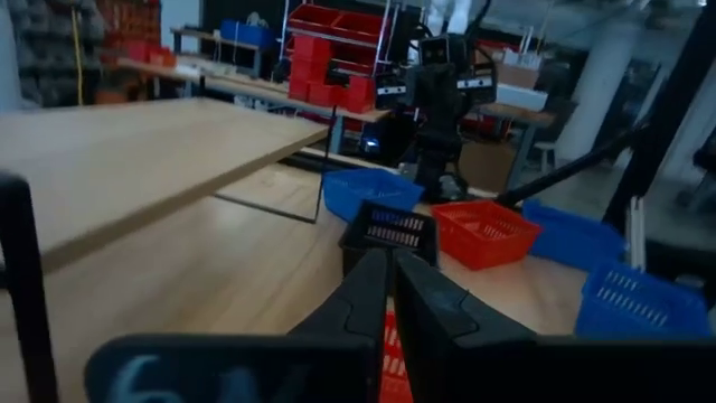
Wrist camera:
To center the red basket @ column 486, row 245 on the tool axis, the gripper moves 15.9 cm right and 16.4 cm down.
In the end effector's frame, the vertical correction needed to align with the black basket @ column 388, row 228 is 15.7 cm down.
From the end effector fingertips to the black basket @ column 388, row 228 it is 41.9 cm.
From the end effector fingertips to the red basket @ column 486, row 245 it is 41.6 cm.
